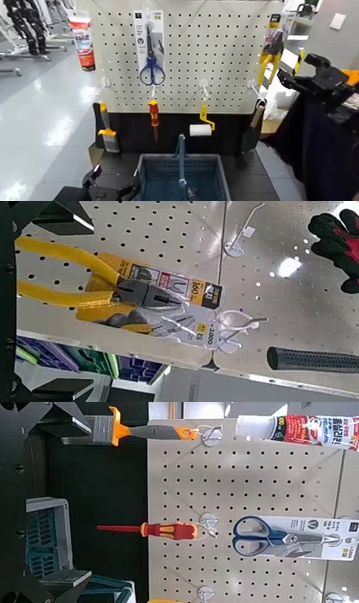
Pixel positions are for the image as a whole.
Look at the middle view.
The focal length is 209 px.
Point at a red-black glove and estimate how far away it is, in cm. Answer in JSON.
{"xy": [349, 244], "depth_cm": 31.4}
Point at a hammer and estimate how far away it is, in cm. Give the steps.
Pixel: (325, 361)
Edge pixels: (330, 372), (332, 352)
Size in the image = √((332 - 330)² + (372 - 352)²) = 20 px
Real size ≈ 2.2 cm
Distance from the camera = focal length · real size / size in the image = 209 · 2.2 / 20 = 23.0 cm
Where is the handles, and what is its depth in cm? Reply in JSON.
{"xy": [86, 305], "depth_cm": 17.9}
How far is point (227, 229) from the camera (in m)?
0.388
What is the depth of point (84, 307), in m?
0.182
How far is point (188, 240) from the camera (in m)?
0.348
